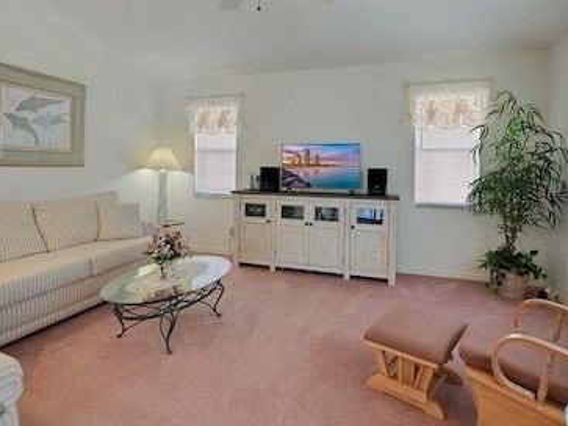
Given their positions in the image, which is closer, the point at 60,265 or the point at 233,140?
the point at 60,265

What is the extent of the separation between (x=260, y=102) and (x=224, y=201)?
4.65ft

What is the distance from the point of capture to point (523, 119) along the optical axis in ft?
12.3

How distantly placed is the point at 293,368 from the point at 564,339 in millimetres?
1969

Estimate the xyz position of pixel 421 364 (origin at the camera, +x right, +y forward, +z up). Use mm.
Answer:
(699, 2039, -752)

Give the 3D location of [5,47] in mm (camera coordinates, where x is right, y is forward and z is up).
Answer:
(-2482, 3076, 1479)

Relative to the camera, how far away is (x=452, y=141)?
4.08m

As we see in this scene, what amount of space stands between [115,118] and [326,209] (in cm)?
277

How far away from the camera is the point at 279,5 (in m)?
3.12

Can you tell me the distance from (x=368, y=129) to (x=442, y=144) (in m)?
0.82

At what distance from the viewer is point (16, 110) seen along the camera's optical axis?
3.24 meters

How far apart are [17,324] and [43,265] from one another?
1.39 feet

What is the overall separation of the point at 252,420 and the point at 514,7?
11.4 ft

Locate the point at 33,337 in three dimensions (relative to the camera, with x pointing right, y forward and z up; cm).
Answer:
(-181, 275, -87)

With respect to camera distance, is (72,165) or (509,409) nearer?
(509,409)

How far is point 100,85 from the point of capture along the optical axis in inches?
161

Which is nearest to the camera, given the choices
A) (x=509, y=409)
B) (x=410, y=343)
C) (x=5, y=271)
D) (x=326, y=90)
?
(x=509, y=409)

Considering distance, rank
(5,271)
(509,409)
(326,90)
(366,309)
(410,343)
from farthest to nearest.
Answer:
(326,90), (366,309), (5,271), (410,343), (509,409)

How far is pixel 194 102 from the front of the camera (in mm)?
4918

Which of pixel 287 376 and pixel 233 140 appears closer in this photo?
pixel 287 376

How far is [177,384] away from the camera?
224 cm

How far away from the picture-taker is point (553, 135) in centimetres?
361

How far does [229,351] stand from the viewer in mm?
2604
